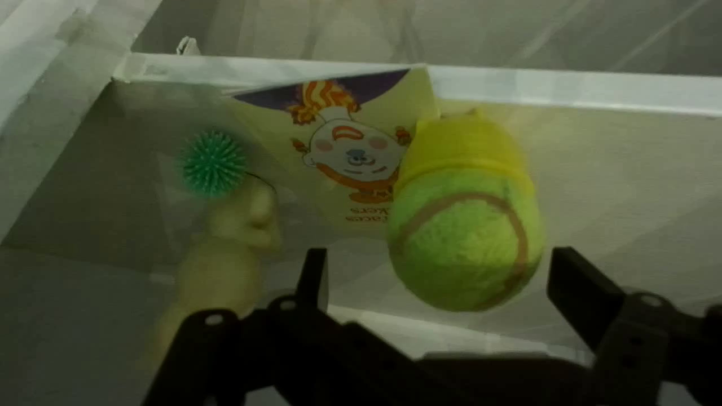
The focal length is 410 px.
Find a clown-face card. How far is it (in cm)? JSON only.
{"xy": [355, 152], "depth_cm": 22.3}
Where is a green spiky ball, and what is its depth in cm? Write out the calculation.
Position in the image: (213, 163)
Endpoints: (182, 173), (245, 153)
Size in the image = √((245 − 182)² + (173 − 153)²) = 66 px
Physical size ≈ 3.7 cm
Depth = focal length × physical size / size in the image = 410 × 3.7 / 66 = 23.0 cm
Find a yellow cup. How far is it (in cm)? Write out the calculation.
Position in the image: (468, 144)
Endpoints: (406, 151), (520, 152)
Size in the image = √((520 − 406)² + (152 − 151)²) = 114 px
Physical size ≈ 4.8 cm
Depth = focal length × physical size / size in the image = 410 × 4.8 / 114 = 17.3 cm
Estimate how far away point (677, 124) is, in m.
0.17
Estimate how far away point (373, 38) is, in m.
0.49
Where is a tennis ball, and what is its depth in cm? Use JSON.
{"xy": [466, 248], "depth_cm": 14.7}
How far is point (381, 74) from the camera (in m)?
0.17
